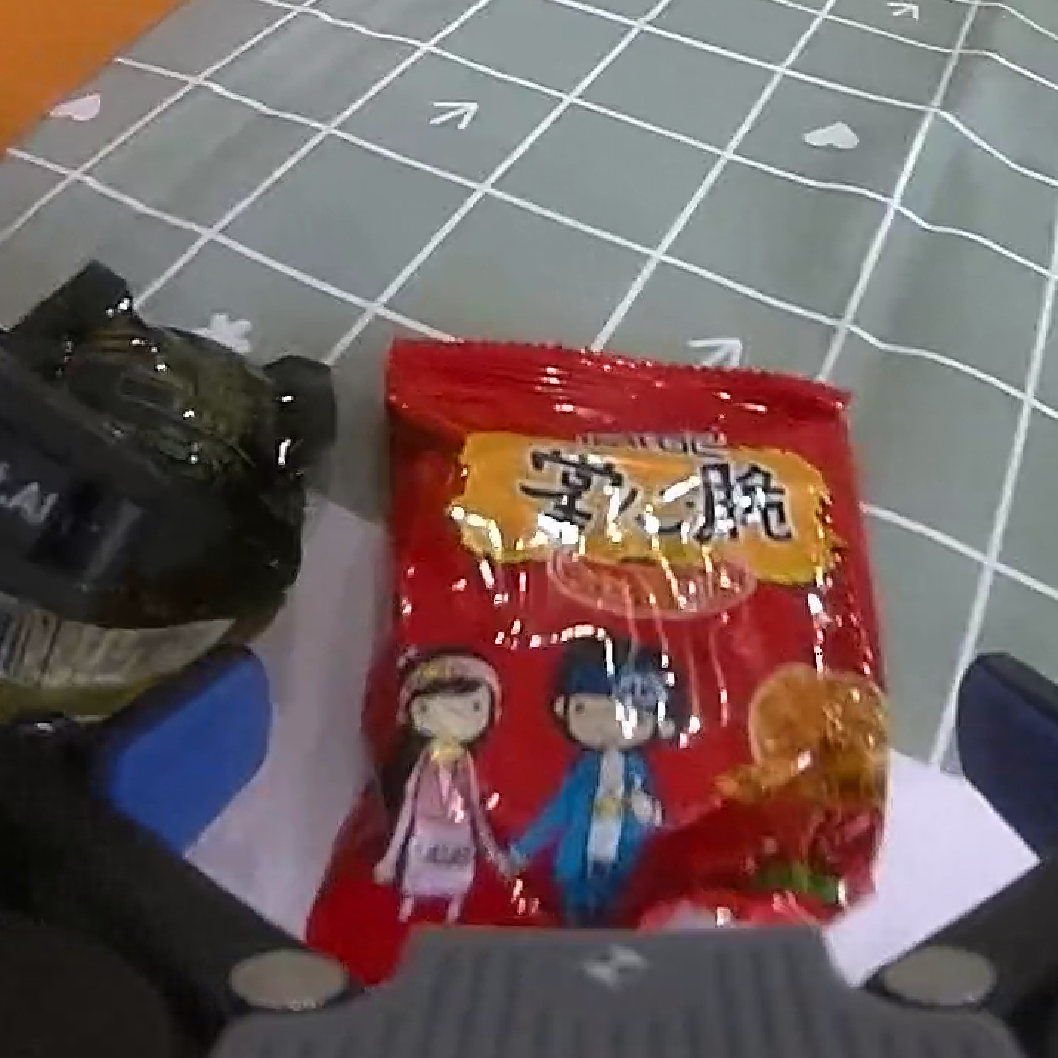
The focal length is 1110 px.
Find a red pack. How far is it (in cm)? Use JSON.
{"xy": [628, 712], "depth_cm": 14.9}
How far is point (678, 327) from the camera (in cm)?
24.9
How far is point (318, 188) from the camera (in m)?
0.268
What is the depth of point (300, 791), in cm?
16.8
